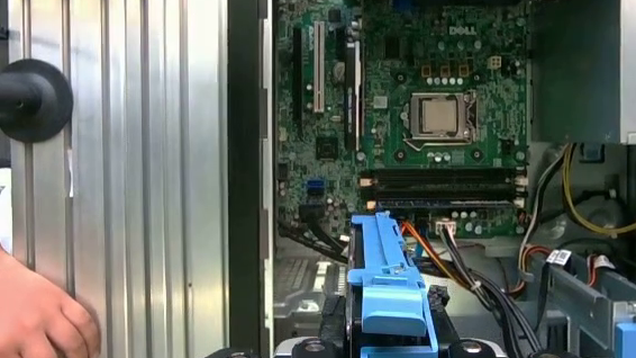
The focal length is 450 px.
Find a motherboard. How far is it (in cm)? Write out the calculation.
Location: (400, 105)
Edges: (399, 217), (402, 10)
Apparent size = sqrt((402 - 399)^2 + (217 - 10)^2) = 207 px
Actual size: about 19.9 cm
Distance from the camera = focal length * actual size / apparent size = 450 * 19.9 / 207 = 43.3 cm
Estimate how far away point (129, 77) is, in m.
0.445
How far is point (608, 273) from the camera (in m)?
0.374
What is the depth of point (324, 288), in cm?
33.7
